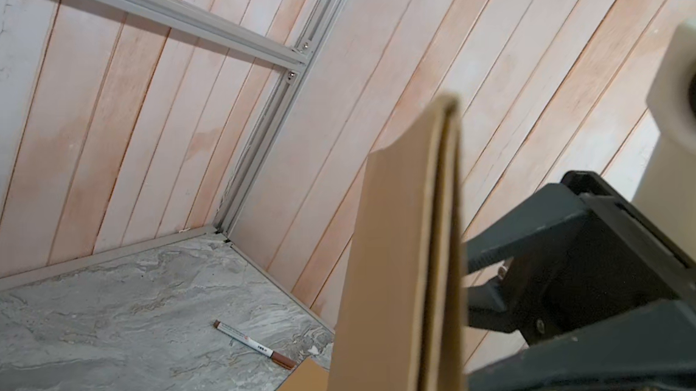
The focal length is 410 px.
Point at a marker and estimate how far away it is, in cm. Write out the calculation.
Pixel: (229, 331)
Edge pixels: (213, 323), (294, 367)
Size in pixels = sqrt((294 - 213)^2 + (367 - 323)^2) = 92 px
Real size: about 14.1 cm
Distance = focal length * real size / size in pixels = 410 * 14.1 / 92 = 62.8 cm
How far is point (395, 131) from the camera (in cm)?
79.5
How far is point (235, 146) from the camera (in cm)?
81.8
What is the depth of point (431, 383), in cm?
8.2
